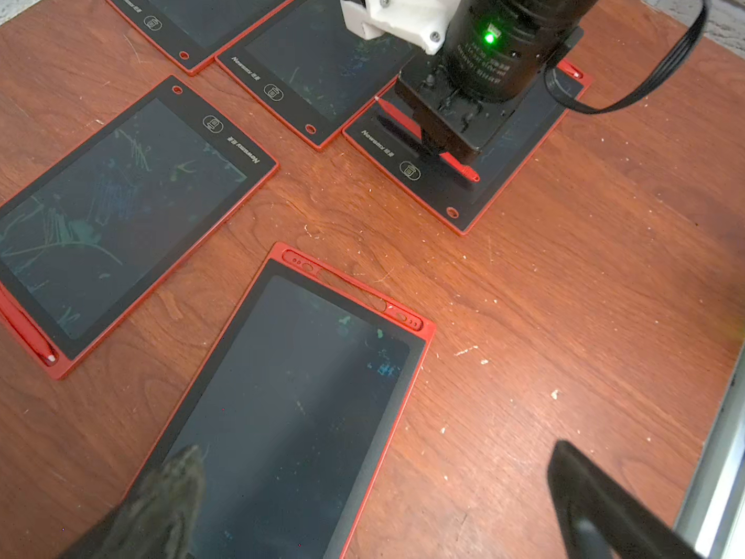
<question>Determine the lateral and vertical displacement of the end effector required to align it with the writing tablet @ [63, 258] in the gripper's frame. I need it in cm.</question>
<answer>Left 24.4 centimeters and down 3.8 centimeters.</answer>
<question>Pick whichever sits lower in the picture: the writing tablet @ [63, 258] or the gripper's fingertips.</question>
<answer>The gripper's fingertips.</answer>
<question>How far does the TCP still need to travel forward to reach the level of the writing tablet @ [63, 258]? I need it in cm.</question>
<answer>17.8 centimeters.</answer>
